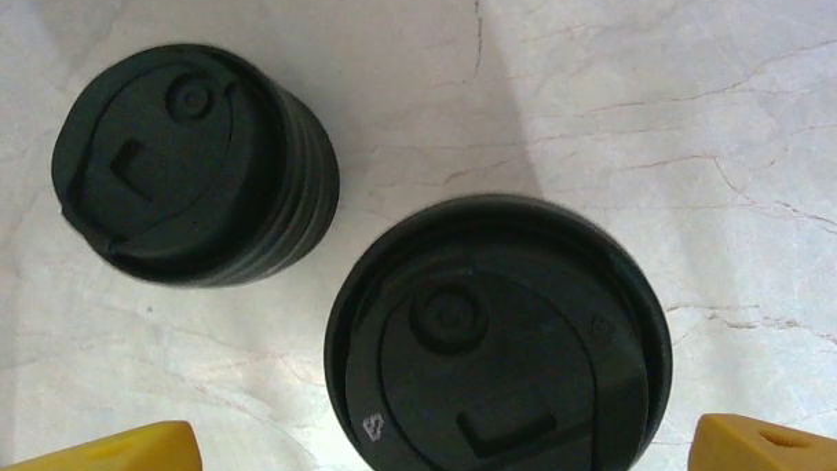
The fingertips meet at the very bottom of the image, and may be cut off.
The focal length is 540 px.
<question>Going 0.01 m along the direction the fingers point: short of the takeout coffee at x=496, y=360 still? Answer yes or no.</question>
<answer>yes</answer>
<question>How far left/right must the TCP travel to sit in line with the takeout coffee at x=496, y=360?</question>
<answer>Roughly 0.013 m right.</answer>
